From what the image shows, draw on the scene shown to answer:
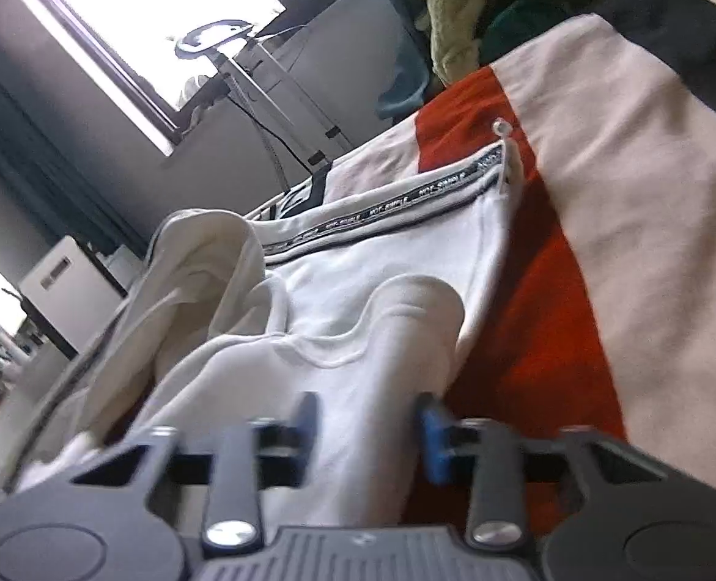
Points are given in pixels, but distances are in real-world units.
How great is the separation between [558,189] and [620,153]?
0.170 ft

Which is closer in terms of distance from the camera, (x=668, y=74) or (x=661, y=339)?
(x=661, y=339)

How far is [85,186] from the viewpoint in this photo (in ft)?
6.13

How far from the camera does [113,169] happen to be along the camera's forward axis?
189.7cm

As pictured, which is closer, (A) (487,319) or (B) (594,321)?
(B) (594,321)

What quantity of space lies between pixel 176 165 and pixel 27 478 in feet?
5.49

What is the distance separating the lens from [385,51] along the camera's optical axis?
150.8 cm

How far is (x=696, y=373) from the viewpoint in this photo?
0.458 feet

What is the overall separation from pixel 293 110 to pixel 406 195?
56.41 inches

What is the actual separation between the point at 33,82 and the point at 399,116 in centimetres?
179.4

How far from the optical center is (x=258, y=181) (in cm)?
185.6

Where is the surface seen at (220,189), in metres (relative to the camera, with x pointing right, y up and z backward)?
(-0.605, 0.447, -1.905)

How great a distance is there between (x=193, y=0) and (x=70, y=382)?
1.75 metres

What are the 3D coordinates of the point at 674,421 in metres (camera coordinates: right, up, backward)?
(0.117, -0.048, -0.134)

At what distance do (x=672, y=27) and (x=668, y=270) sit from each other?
27.9cm

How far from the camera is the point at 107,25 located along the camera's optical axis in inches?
64.37

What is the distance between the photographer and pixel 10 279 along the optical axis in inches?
68.24

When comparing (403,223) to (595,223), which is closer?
(595,223)

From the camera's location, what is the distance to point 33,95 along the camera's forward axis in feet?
5.43

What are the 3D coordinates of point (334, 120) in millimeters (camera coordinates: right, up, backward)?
(-93, 654, -1666)

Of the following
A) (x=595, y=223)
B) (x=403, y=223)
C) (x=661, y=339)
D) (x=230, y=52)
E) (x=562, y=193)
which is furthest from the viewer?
(x=230, y=52)

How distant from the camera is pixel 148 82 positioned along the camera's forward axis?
1790mm

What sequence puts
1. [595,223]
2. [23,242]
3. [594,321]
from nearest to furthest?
[594,321] → [595,223] → [23,242]
